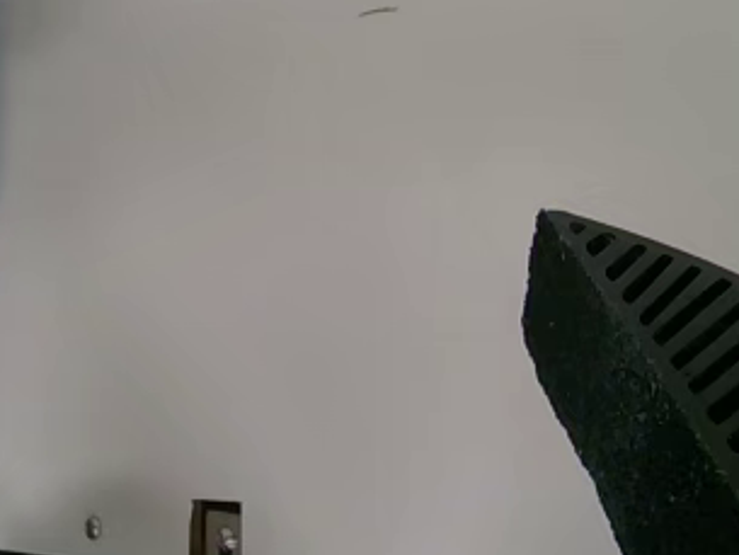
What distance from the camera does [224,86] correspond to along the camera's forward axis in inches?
21.30

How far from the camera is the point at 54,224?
630 mm

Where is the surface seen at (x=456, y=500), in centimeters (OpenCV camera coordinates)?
(3.7, 9.7, 42.4)

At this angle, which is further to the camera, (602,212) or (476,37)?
(476,37)

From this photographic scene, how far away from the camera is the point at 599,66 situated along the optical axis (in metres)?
0.41

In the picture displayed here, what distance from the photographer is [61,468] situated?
594 mm

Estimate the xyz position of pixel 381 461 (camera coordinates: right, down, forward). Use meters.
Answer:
(0.005, 0.086, 0.449)

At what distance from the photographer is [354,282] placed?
0.47 meters

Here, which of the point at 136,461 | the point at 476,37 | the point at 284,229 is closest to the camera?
the point at 476,37

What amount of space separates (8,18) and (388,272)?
1.366 feet

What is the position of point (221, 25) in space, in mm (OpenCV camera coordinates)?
(-87, -147, 548)

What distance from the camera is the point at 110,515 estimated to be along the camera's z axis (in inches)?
22.07

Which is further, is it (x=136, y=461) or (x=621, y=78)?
(x=136, y=461)

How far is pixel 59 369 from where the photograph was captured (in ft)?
2.00

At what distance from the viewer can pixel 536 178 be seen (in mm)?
418

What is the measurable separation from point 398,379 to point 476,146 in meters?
0.11

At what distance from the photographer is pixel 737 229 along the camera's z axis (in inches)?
14.44

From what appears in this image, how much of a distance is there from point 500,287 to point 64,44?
38.7 centimetres

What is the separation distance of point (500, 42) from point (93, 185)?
11.73 inches

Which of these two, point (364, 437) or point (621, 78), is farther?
point (364, 437)

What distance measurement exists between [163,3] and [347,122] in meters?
0.18

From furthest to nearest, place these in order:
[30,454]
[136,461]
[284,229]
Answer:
[30,454], [136,461], [284,229]

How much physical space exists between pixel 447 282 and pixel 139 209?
0.744 ft
